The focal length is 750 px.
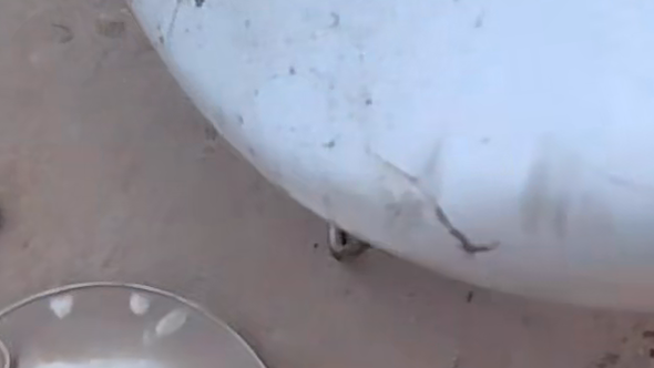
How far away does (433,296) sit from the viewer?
1.785ft

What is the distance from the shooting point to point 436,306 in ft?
1.783

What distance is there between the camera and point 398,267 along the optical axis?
1.773ft

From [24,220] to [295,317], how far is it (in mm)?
208

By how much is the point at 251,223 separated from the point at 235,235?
0.014 metres

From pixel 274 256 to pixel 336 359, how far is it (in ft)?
0.265

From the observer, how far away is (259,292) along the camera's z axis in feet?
1.737

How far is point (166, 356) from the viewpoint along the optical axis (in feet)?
1.642

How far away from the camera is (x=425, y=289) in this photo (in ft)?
1.782

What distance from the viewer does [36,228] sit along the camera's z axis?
533 mm

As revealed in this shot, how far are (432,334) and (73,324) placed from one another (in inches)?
9.58

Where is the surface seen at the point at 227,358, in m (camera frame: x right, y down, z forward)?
(-0.065, 0.113, 0.494)

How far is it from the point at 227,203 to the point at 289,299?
81 mm

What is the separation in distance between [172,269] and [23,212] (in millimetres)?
119

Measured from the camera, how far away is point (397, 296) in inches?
21.28

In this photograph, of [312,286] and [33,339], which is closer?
[33,339]

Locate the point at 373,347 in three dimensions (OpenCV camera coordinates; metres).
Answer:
(0.029, 0.110, 0.530)

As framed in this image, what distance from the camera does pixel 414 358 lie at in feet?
1.743

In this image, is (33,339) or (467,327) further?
(467,327)

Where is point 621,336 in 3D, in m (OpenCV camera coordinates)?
(0.200, 0.104, 0.560)
